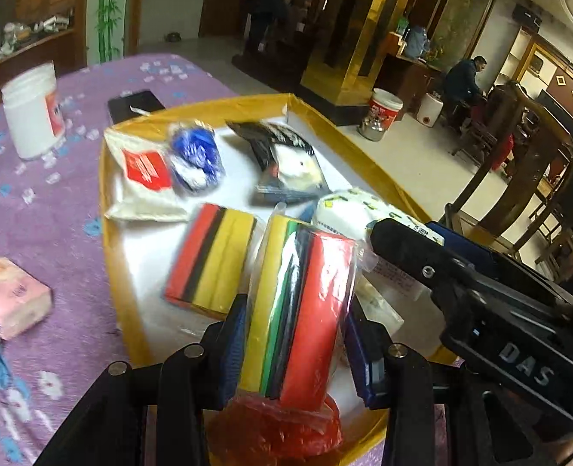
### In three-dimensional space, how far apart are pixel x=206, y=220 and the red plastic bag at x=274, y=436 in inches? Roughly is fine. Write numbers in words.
Six inches

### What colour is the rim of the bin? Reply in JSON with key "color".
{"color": "yellow"}

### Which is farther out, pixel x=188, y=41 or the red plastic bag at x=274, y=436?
Pixel x=188, y=41

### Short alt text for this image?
Gripper holding a striped pack over a bin

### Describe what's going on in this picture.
A black gripper holds a plastic-wrapped pack of coloured blocks above an open bin of assorted packets, beside a table with a purple floral cloth.

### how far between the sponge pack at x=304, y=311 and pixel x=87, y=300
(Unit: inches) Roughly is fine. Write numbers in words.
Six inches

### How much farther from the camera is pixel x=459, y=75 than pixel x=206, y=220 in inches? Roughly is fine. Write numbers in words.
Eighty-four inches

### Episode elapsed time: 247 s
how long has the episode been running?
The episode has been running for 247 s.

